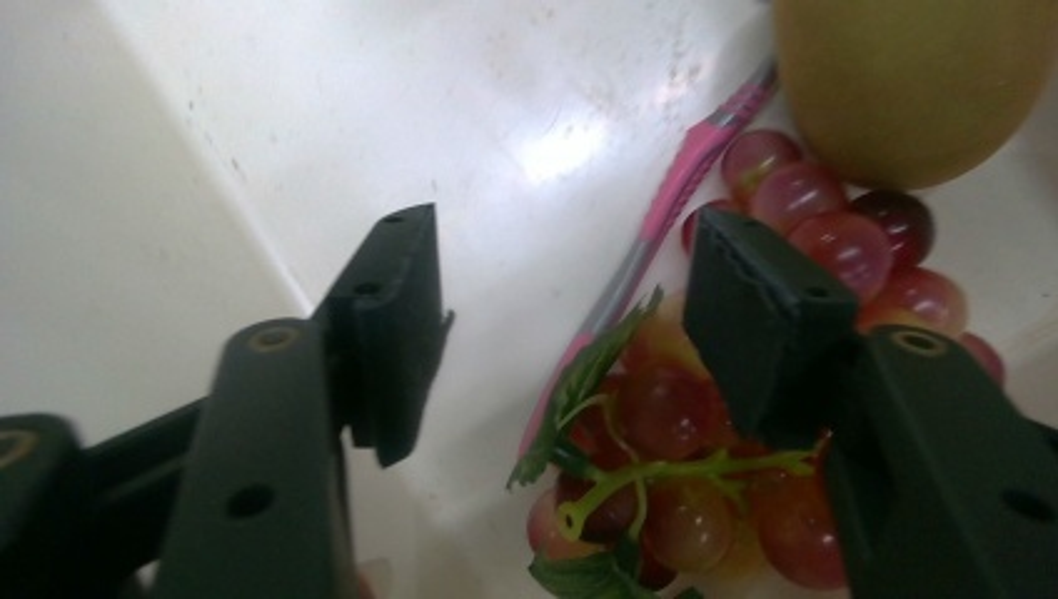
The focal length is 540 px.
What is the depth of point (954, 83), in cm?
10.6
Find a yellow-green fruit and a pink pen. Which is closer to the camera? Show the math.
Yellow-green fruit: pixel (912, 76), depth ≈ 10.8 cm
Pink pen: pixel (707, 138), depth ≈ 15.2 cm
Depths: 10.8 < 15.2
Answer: yellow-green fruit
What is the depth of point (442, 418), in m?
0.17
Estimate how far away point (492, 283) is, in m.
0.17
